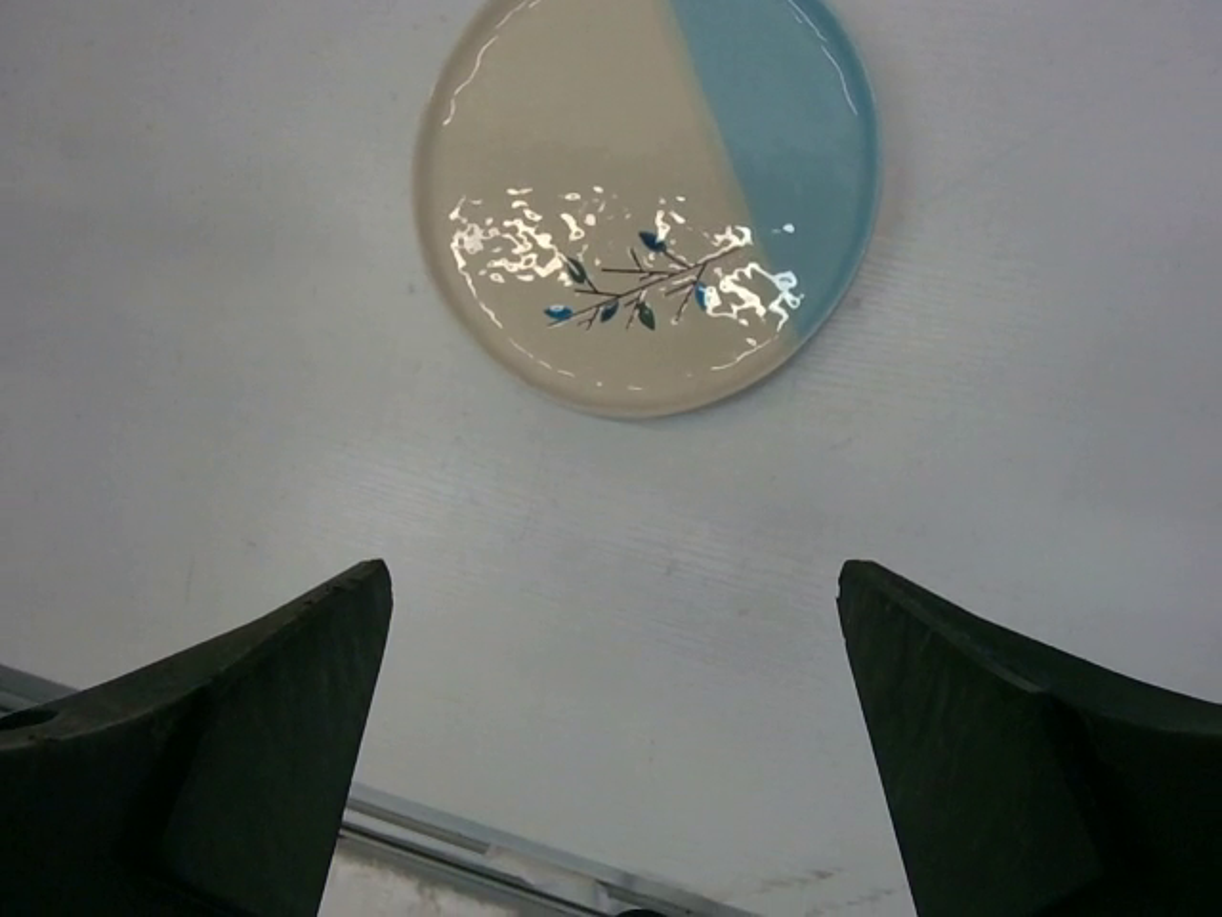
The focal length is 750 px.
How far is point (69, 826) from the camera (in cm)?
6.3
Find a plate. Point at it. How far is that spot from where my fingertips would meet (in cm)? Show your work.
Where the fingertips would meet: at (610, 581), depth: about 14.9 cm
Plate: at (646, 172), depth: about 33.9 cm
Ahead = object depth - fingertip depth = 33.9 - 14.9 = 19.0 cm
Right of the fingertips: about 1.4 cm
Down from the fingertips: about -15.5 cm
Total distance = sqrt(ahead^2 + right^2 + down^2) = sqrt(19.0^2 + 1.4^2 + (-15.5)^2) = 24.6 cm
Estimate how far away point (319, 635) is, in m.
0.115
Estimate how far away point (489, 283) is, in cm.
36.0
